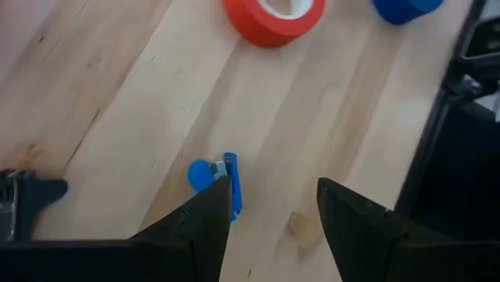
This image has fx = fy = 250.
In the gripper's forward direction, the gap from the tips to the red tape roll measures 6.0 cm.
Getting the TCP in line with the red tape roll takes 0.0 cm left and 6.7 cm up.
